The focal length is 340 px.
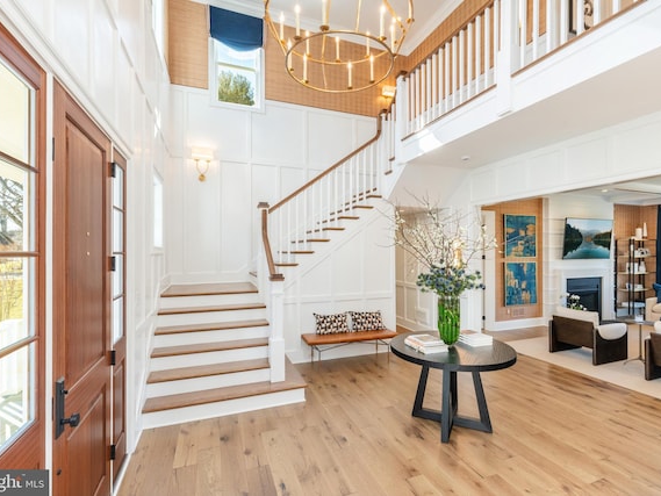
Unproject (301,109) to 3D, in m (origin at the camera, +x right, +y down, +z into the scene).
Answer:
(-0.53, -2.52, 6.18)

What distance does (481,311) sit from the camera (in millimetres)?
5892

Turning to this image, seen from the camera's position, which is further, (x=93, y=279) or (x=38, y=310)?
(x=93, y=279)

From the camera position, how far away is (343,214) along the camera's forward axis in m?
5.55

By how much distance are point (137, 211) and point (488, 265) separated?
5.89 meters

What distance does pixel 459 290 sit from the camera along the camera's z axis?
3.02 metres

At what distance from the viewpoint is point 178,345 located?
154 inches

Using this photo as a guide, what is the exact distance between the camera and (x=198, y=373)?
3.54m

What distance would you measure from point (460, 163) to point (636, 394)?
359 cm

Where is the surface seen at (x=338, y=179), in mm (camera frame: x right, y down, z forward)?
(151, -1240, 6107)

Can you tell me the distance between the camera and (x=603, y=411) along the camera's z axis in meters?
3.28

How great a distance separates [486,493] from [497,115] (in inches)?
133

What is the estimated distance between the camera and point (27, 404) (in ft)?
4.27

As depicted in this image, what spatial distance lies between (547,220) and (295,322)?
5.55 metres

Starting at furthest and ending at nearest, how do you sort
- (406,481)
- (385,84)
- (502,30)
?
(385,84) > (502,30) > (406,481)

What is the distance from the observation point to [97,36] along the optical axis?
1.92 metres

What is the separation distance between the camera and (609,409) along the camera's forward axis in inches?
131

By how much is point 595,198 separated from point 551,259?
181 centimetres

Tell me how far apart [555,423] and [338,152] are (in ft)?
17.1

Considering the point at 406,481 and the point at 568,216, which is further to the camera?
the point at 568,216

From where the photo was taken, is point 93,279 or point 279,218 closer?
point 93,279

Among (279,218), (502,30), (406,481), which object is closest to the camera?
(406,481)

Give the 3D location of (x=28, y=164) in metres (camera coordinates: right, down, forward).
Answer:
(-1.13, -0.31, 1.30)
